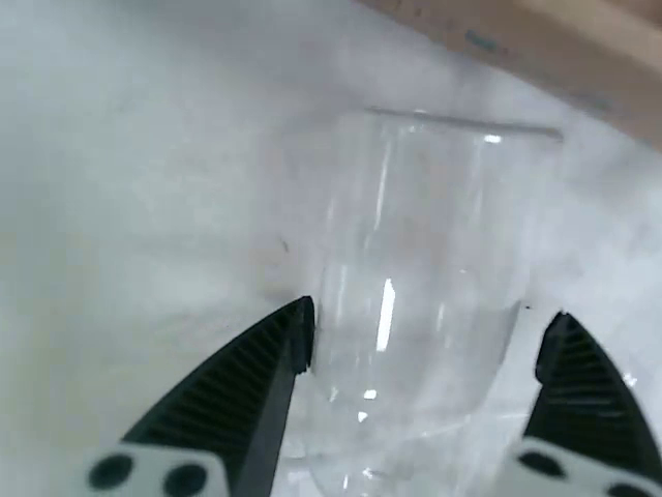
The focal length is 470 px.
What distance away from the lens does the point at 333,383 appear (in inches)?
5.90

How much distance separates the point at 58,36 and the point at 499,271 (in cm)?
13.5

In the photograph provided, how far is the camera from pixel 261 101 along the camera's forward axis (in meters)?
0.12

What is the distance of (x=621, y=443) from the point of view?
8.3 centimetres

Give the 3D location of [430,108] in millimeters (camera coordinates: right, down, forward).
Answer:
(24, -37, 123)

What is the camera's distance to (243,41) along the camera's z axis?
117mm

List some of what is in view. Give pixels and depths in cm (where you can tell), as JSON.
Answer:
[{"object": "clear bottle", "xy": [434, 228]}, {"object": "table", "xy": [125, 155], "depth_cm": 12.5}]

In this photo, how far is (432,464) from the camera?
157 mm

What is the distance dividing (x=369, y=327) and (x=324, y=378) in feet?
0.08

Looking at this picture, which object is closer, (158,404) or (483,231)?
(158,404)

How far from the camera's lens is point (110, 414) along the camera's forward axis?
0.15 meters

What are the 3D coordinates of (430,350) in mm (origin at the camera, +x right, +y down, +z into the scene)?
(28, 31, 144)

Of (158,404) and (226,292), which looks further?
(226,292)

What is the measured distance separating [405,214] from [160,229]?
0.07 m

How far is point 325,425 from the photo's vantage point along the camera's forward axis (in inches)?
6.07

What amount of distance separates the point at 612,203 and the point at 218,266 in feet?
0.36

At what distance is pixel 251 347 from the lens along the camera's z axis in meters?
0.11
